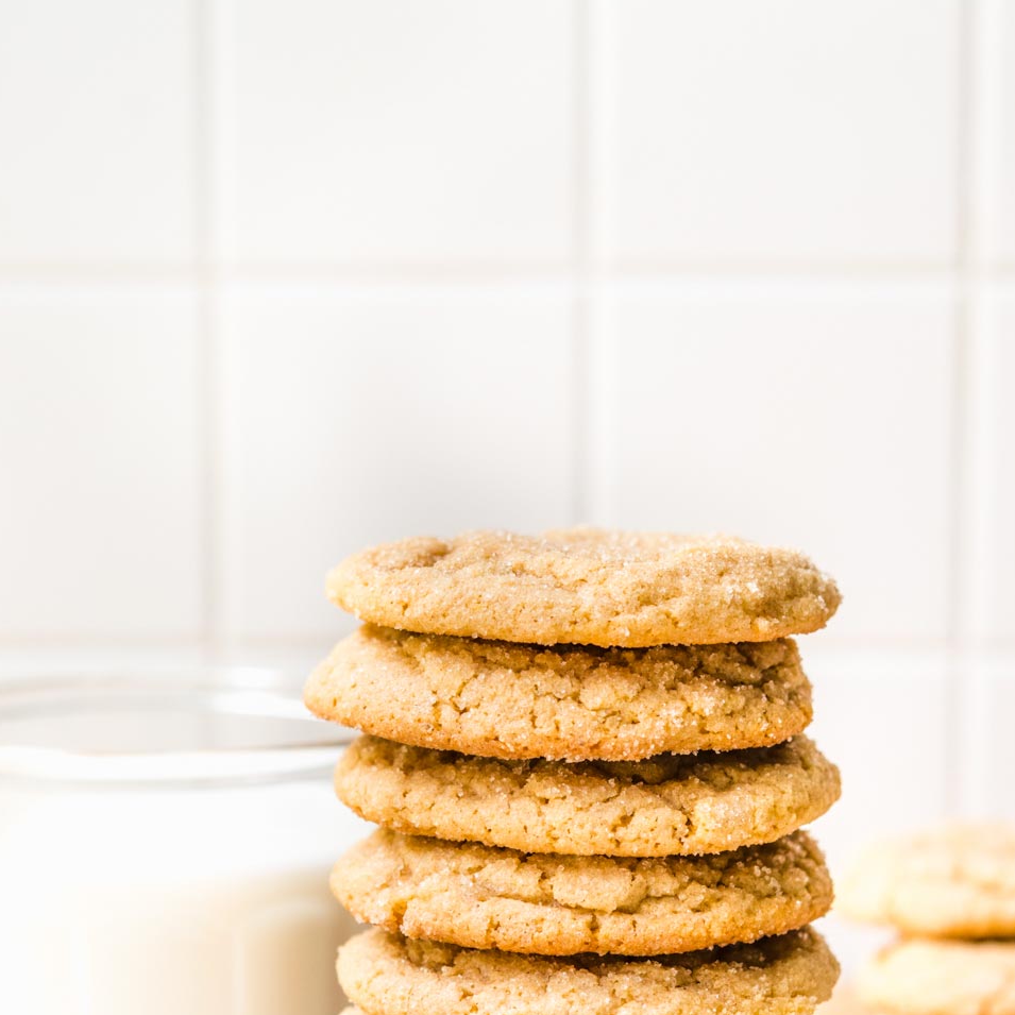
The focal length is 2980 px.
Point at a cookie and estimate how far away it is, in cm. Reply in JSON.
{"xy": [587, 588], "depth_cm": 41.5}
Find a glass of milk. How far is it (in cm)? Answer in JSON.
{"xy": [128, 961], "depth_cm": 49.4}
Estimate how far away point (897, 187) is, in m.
0.64
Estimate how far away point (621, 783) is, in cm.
42.1
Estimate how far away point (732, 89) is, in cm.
63.7
